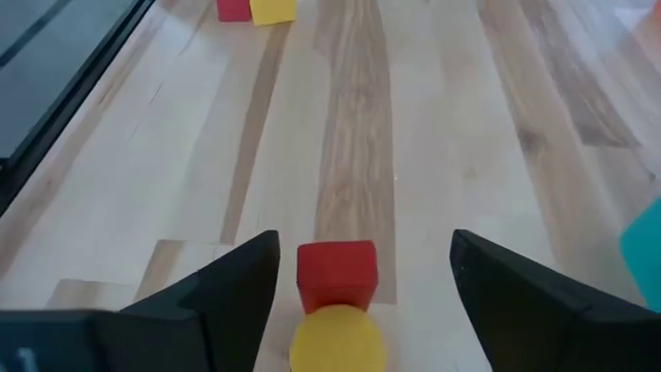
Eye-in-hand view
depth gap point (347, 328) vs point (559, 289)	4 centimeters.
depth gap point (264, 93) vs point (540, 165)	4 centimeters.
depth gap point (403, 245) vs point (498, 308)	11 centimeters.
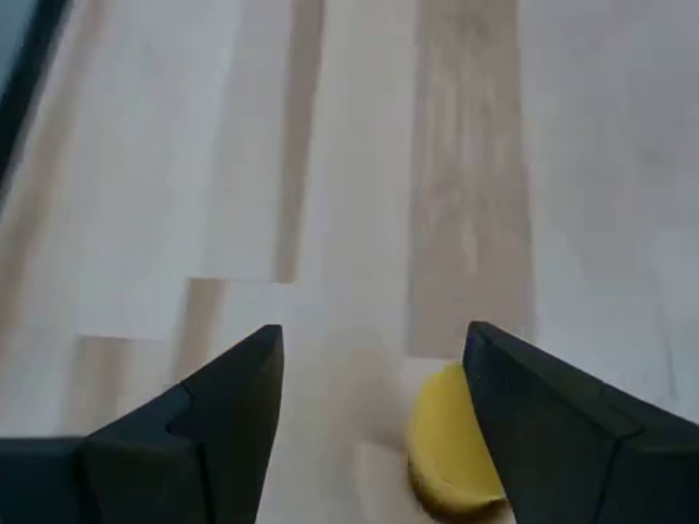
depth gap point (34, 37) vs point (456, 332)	7 centimeters.
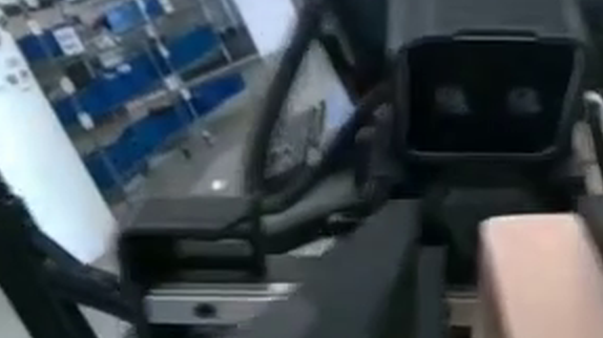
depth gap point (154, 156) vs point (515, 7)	489 centimeters.
